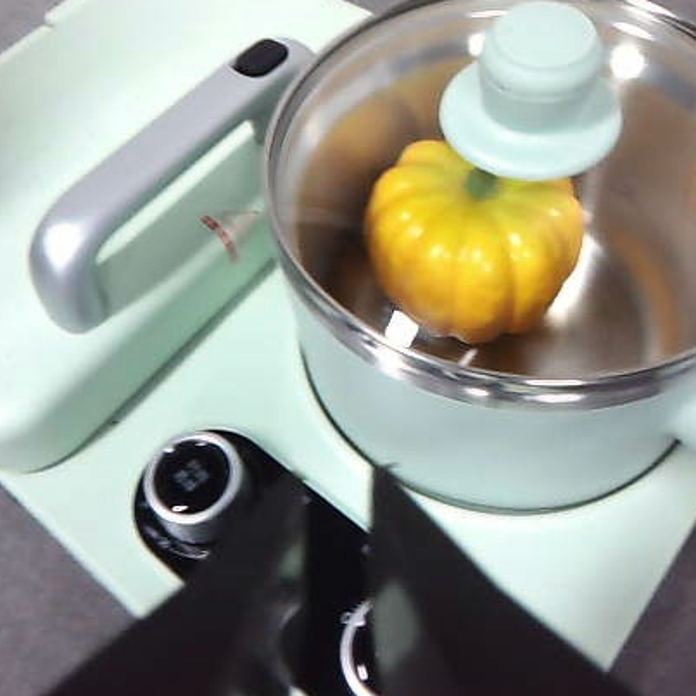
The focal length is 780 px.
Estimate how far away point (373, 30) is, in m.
0.266
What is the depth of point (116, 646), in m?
0.075
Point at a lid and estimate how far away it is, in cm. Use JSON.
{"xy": [555, 80], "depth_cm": 19.5}
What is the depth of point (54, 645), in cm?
30.7
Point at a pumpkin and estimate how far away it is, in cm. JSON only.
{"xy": [475, 251], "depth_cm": 26.4}
